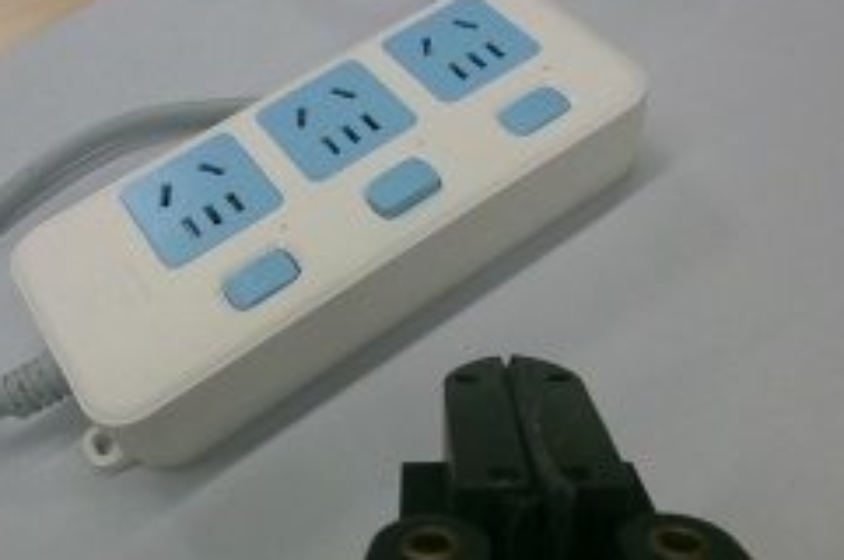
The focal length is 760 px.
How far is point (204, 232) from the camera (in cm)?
19.0
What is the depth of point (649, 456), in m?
0.184
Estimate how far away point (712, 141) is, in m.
0.230
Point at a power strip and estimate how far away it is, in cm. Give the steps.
Pixel: (267, 246)
Opposite edges: (64, 370), (622, 55)
Apparent size = √((622 − 64)² + (370 − 55)²) = 641 px
Real size ≈ 16.5 cm
Depth = focal length × real size ÷ apparent size = 760 × 16.5 ÷ 641 = 19.6 cm
